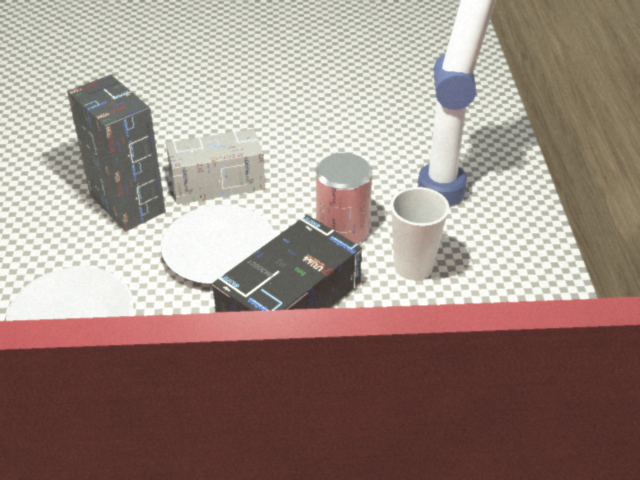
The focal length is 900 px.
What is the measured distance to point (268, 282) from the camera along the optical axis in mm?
1069

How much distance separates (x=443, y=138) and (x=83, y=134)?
477 millimetres

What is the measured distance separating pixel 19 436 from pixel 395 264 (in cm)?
70.9

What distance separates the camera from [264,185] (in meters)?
1.288

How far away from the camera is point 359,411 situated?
0.515 metres

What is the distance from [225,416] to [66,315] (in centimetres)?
65.3

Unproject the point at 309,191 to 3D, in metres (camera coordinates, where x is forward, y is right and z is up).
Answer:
(1.293, -0.015, 0.070)

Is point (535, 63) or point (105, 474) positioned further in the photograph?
point (535, 63)

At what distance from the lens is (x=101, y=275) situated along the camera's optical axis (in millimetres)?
1140

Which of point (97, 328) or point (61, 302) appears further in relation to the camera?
point (61, 302)

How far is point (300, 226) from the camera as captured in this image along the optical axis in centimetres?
114.2

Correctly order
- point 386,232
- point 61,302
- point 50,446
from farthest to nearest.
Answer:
point 386,232, point 61,302, point 50,446

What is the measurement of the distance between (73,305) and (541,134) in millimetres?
1994

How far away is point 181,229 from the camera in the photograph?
1.213 m

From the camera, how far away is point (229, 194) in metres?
1.282

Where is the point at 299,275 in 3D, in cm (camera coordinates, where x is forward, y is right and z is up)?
(107.8, -2.5, -4.3)

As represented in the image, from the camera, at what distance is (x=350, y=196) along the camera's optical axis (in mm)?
1142

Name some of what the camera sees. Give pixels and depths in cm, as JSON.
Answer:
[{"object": "can", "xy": [344, 194], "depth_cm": 113.8}, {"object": "box", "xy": [292, 272], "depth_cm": 108.2}]
